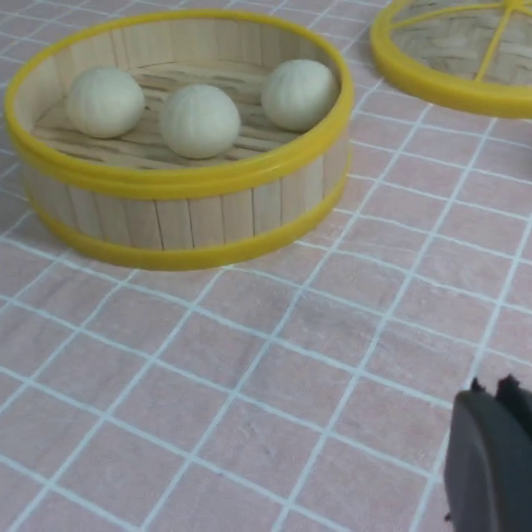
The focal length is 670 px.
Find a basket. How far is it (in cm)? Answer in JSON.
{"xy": [150, 209], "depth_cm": 38.4}
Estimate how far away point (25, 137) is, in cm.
39.1
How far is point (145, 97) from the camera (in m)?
0.517
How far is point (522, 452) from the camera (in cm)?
9.0
